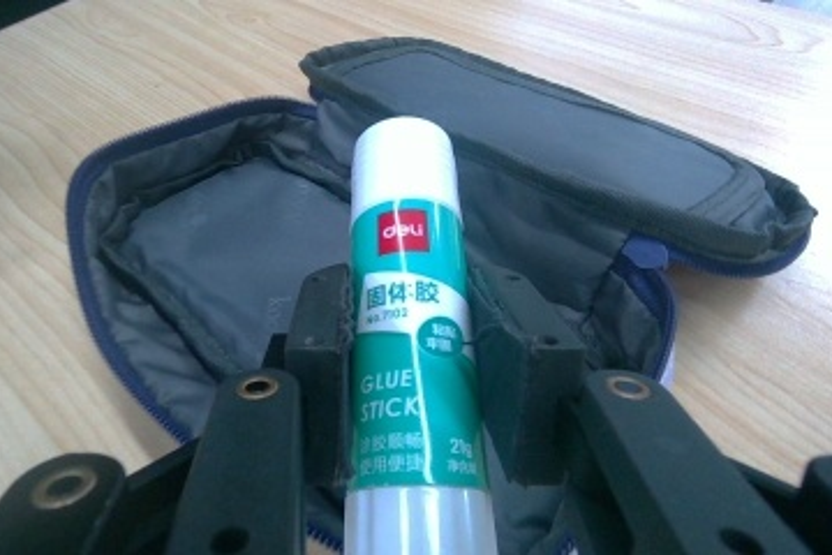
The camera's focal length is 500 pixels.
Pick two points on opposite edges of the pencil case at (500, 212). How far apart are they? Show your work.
Real span ≈ 27.6 cm
Opposite edges: (72, 266), (780, 177)
Span in the image = sqrt((780 - 72)^2 + (266 - 177)^2) = 714 px
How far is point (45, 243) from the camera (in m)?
0.24
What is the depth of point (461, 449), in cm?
7.9
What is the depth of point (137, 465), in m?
0.17
